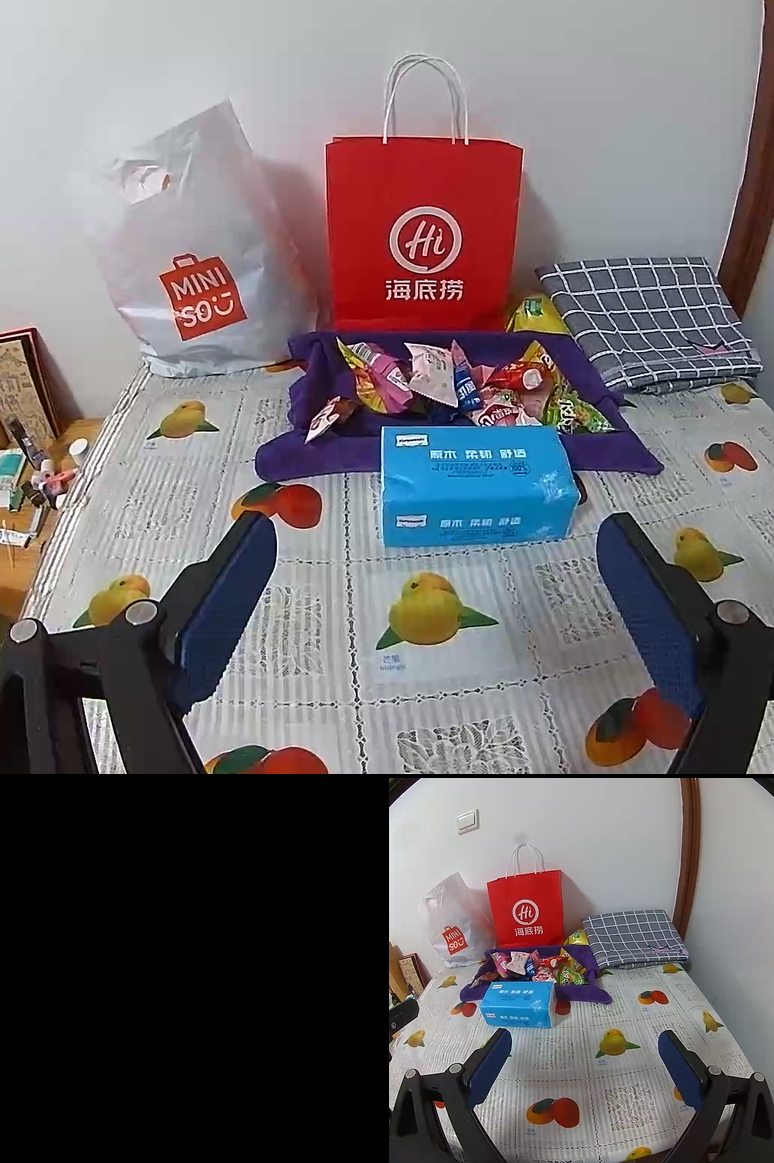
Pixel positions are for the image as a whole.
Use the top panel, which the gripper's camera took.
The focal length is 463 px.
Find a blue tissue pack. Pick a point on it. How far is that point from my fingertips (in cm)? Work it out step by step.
Where the fingertips would meet: pixel (434, 513), depth ≈ 13.1 cm
Blue tissue pack: pixel (475, 484), depth ≈ 33.9 cm
Ahead = object depth − fingertip depth = 33.9 − 13.1 = 20.8 cm
Right of the fingertips ≈ 3.0 cm
Down from the fingertips ≈ 3.4 cm
Straight-line distance = √(ahead² + right² + down²) = √(20.8² + 3.0² + 3.4²) = 21.3 cm
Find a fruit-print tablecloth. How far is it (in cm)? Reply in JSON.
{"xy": [445, 698], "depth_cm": 25.2}
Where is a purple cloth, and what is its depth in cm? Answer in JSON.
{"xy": [325, 458], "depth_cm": 40.5}
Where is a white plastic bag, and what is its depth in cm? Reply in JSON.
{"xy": [190, 263], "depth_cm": 44.6}
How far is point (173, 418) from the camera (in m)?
0.47
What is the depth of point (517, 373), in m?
0.46
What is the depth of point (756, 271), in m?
0.66
